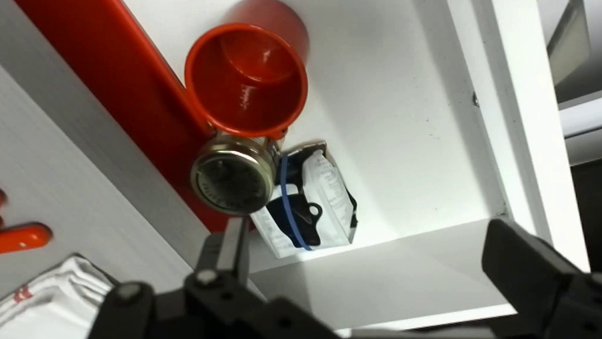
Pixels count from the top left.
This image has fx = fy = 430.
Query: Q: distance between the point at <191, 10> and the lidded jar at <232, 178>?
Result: roughly 14.7 cm
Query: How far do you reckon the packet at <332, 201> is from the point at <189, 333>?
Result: roughly 31.0 cm
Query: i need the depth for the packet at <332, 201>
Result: roughly 41.7 cm
